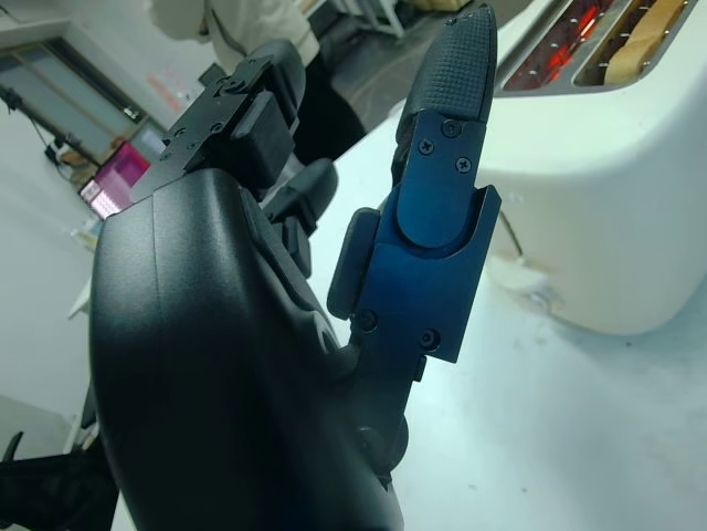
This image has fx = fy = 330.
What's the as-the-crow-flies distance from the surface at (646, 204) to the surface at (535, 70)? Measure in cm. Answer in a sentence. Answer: The actual distance between the surface at (646, 204) and the surface at (535, 70) is close to 11.0 cm.
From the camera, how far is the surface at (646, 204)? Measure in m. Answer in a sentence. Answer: From where the picture was taken, the surface at (646, 204) is about 0.136 m away.
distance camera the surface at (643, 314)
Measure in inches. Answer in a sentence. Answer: Looking through the camera, the surface at (643, 314) is about 7.3 in away.
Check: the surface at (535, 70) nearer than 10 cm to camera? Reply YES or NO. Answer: NO
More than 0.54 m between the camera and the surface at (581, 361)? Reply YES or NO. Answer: NO
